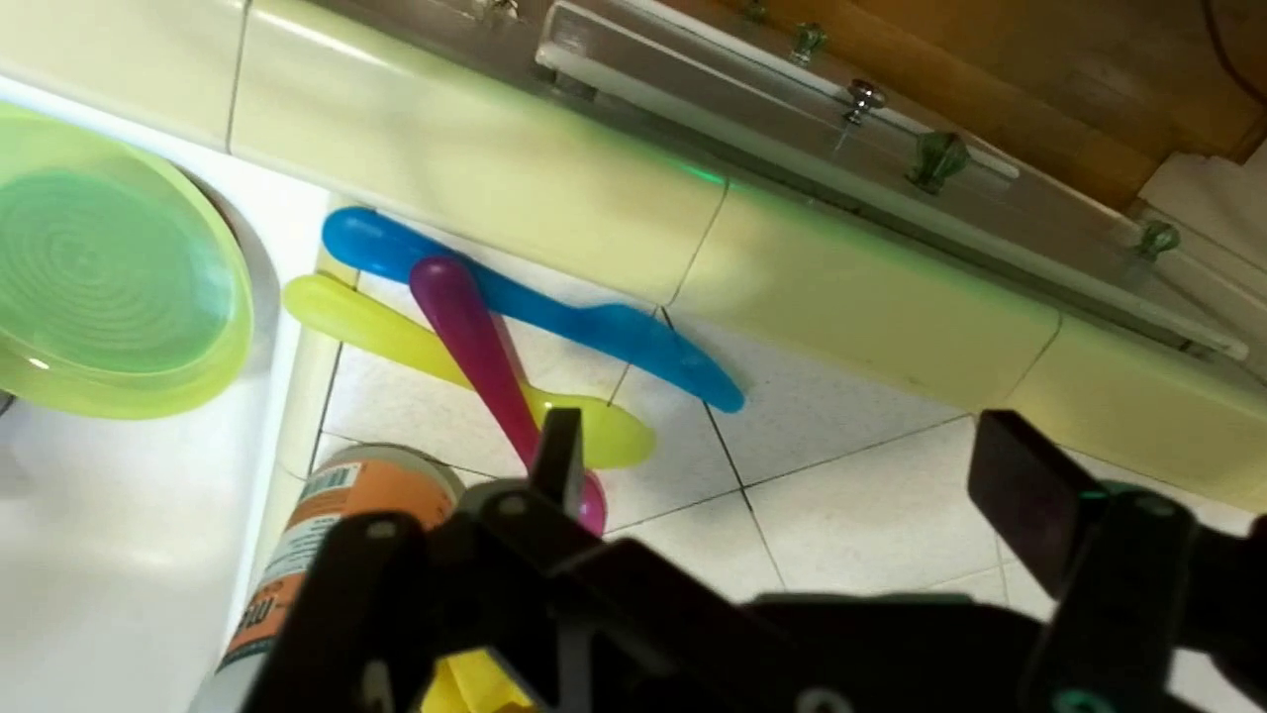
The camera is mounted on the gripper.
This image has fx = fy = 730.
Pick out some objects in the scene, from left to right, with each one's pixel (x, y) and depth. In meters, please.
1. green plastic bowl: [125, 292]; 0.393 m
2. white sink: [127, 548]; 0.562 m
3. orange and white canister: [359, 479]; 0.287 m
4. blue plastic knife: [363, 239]; 0.253 m
5. purple plastic utensil: [442, 287]; 0.255 m
6. yellow plastic spoon: [613, 437]; 0.314 m
7. yellow object: [853, 293]; 0.277 m
8. yellow object: [1111, 394]; 0.314 m

